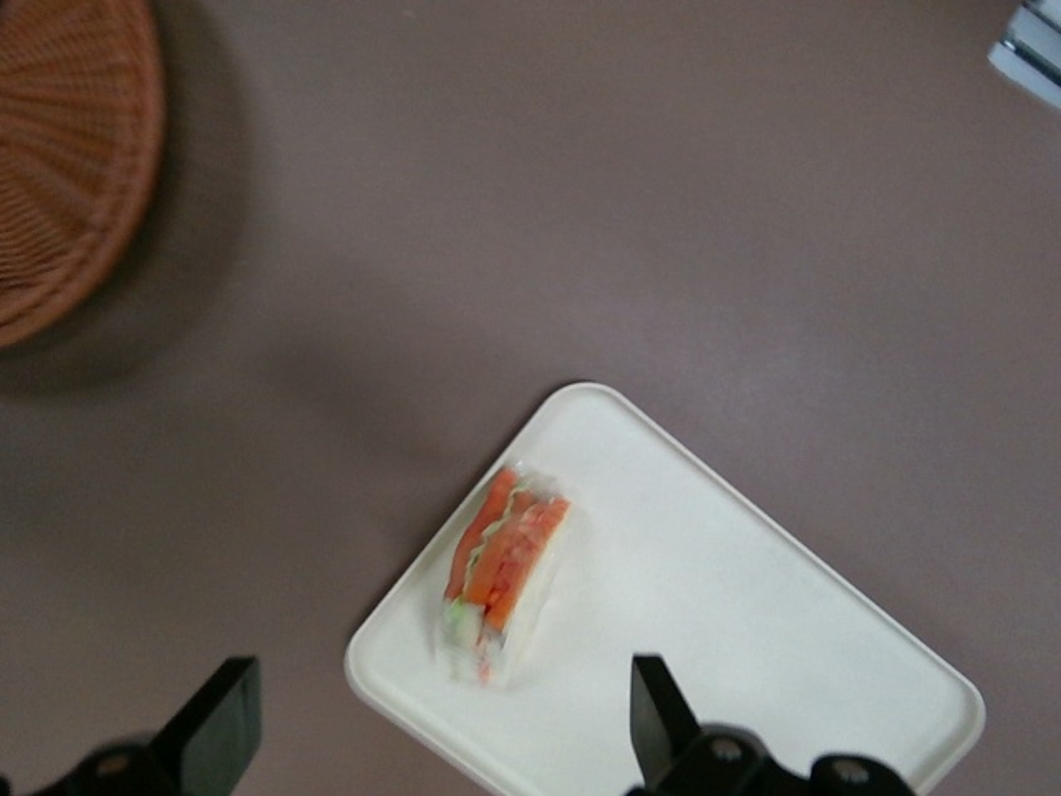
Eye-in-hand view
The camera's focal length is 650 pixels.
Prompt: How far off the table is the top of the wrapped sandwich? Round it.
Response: The top of the wrapped sandwich is 0.08 meters above the table.

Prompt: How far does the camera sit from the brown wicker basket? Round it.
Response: In camera coordinates, the brown wicker basket has a depth of 0.37 meters.

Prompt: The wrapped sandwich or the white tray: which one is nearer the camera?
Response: Looking at the wrapped sandwich and the white tray, what sits nearer the lens is the wrapped sandwich.

